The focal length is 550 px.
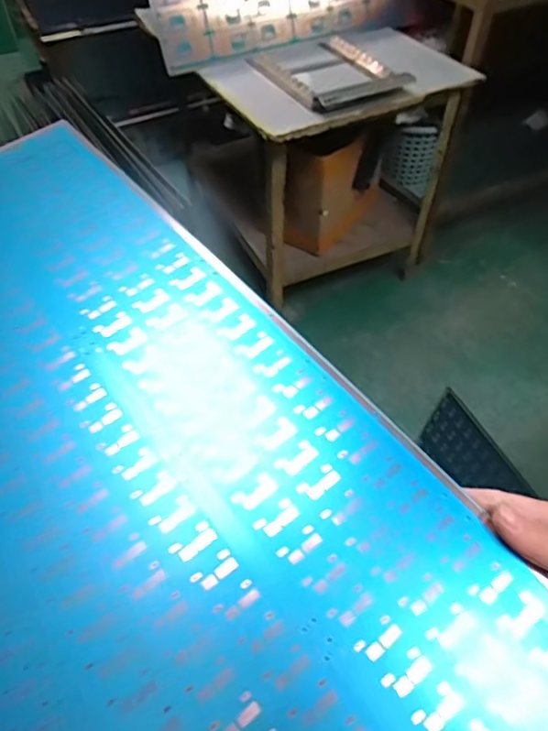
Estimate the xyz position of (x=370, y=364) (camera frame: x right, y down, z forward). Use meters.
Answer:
(0.213, -0.003, 1.204)

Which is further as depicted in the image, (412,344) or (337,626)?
(412,344)

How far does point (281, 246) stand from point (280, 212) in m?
0.097

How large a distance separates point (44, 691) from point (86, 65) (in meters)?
1.787

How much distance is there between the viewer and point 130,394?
1.126ft

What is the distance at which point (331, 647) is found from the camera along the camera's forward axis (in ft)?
0.887

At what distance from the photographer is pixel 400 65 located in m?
1.131

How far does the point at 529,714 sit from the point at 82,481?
257 millimetres

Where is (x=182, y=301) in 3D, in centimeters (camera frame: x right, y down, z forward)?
(-6.4, -4.5, 38.3)

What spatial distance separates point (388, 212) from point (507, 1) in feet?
1.485

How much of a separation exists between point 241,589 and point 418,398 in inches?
36.16

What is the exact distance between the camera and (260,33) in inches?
39.97

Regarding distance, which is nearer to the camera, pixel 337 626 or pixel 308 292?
pixel 337 626

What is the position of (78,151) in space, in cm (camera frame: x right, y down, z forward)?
(-17.0, -18.6, 47.4)

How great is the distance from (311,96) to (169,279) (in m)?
0.669

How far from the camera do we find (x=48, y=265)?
40.6 centimetres

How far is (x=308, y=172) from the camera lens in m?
1.052

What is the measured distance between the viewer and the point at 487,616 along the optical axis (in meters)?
0.274

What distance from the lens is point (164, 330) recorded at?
14.50 inches

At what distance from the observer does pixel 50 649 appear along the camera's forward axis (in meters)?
0.272

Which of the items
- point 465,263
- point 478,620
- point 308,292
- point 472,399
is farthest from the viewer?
point 465,263

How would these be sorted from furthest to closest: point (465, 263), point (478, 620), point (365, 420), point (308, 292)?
1. point (465, 263)
2. point (308, 292)
3. point (365, 420)
4. point (478, 620)

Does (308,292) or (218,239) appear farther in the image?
(218,239)
